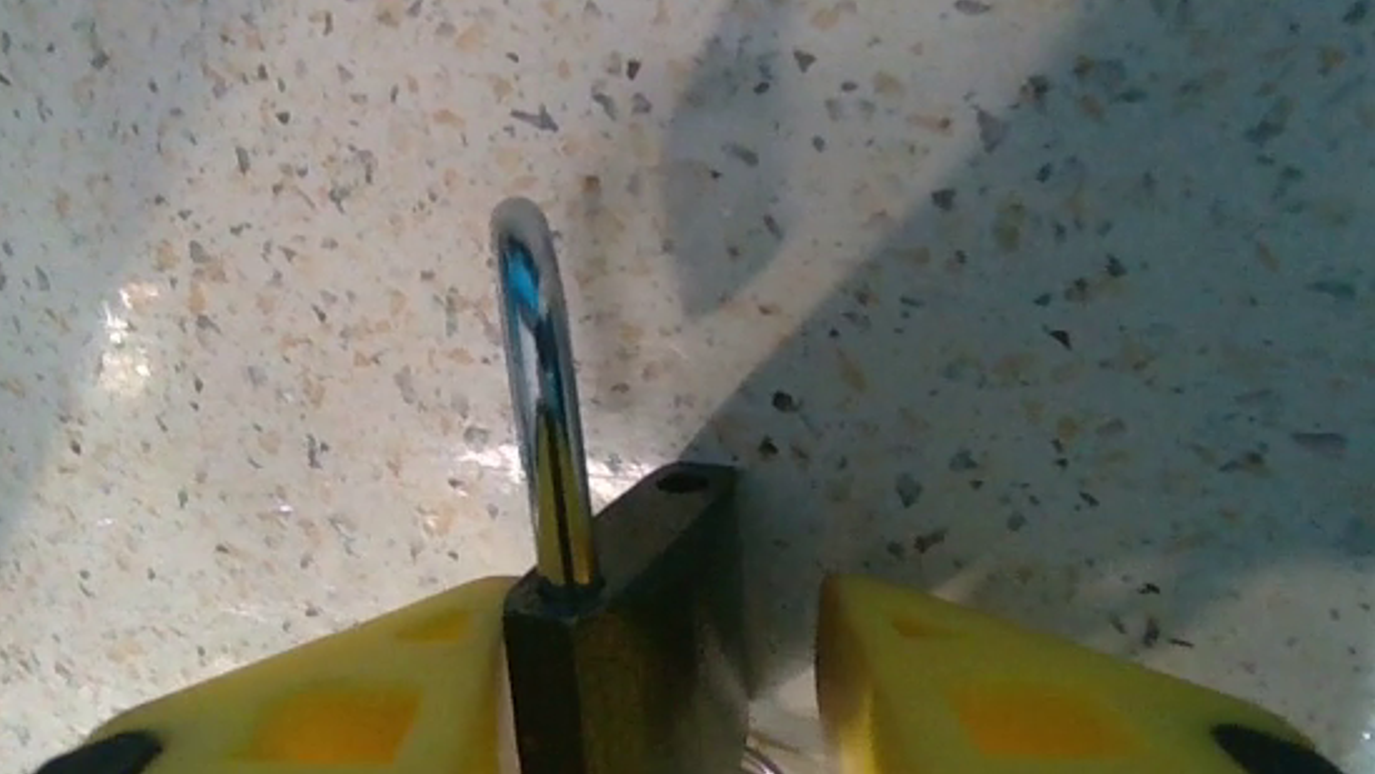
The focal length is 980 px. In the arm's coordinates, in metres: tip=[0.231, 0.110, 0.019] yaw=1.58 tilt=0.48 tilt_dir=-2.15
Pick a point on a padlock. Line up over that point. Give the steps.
Padlock: at (624, 670)
Going straight down, the gripper lands at: (676, 627)
Offset right in the picture ≈ 0.001 m
Offset up in the picture ≈ 0.004 m
Picture right, in the arm's axes = (cos(yaw), sin(yaw)) = (cos(1.58), sin(1.58)) = (-0.009, 1.000)
Picture up, in the arm's axes = (-sin(yaw), cos(yaw)) = (-1.000, -0.009)
Move = offset right × picture right + offset up × picture up = 0.001 × (-0.009, 1.000) + 0.004 × (-1.000, -0.009) = (-0.004, 0.001) m
Target = tip + move = (0.231, 0.110) + (-0.004, 0.001) = (0.227, 0.111) m
Length of the move = √((-0.004)² + 0.001²) = 0.004 m
Lined up to begin with (within 0.02 m)? 0.004 < 0.02, so yes
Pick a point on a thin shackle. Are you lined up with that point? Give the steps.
Thin shackle: at (537, 379)
Going straight down, the gripper lands at: (676, 627)
Offset right in the picture ≈ -0.008 m
Offset up in the picture ≈ 0.027 m
Picture right, in the arm's axes = (cos(yaw), sin(yaw)) = (cos(1.58), sin(1.58)) = (-0.009, 1.000)
Picture up, in the arm's axes = (-sin(yaw), cos(yaw)) = (-1.000, -0.009)
Move = offset right × picture right + offset up × picture up = -0.008 × (-0.009, 1.000) + 0.027 × (-1.000, -0.009) = (-0.027, -0.008) m
Target = tip + move = (0.231, 0.110) + (-0.027, -0.008) = (0.204, 0.102) m
Length of the move = √((-0.027)² + (-0.008)²) = 0.028 m
Lined up (within 0.02 m)? 0.028 ≥ 0.02, so no
